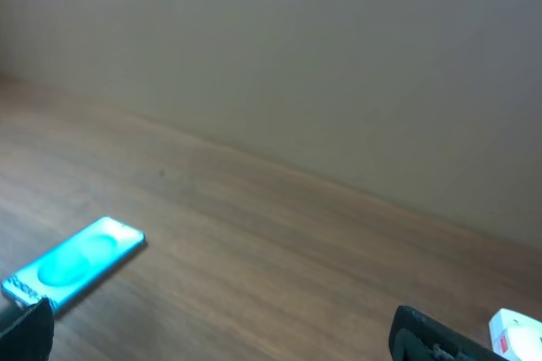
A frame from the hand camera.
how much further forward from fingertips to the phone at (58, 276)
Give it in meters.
That'd be 0.212 m.
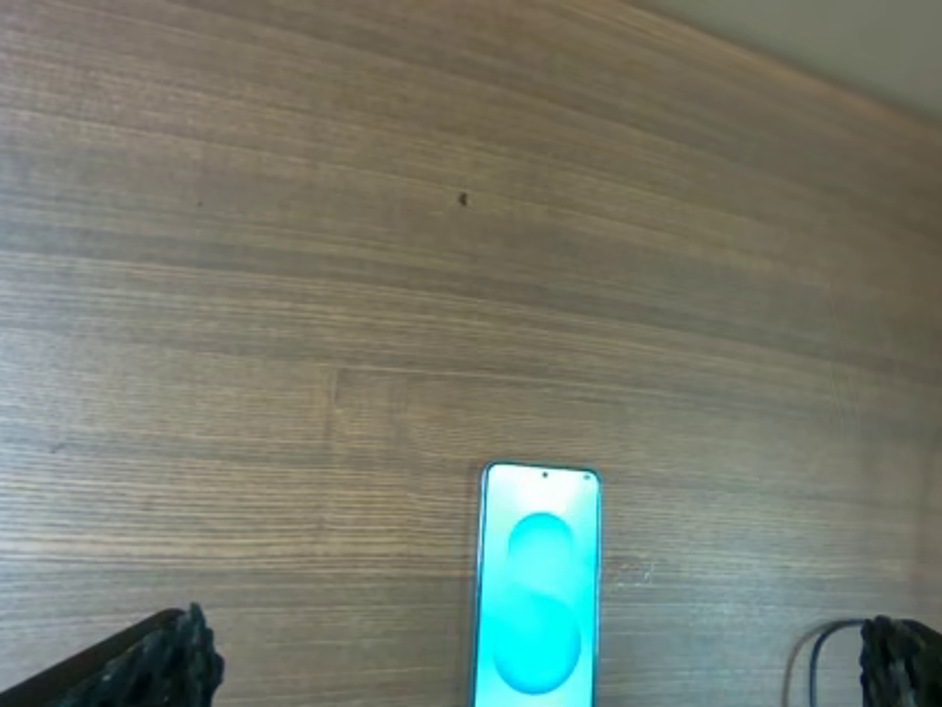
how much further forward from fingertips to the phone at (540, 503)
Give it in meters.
That'd be 0.253 m.
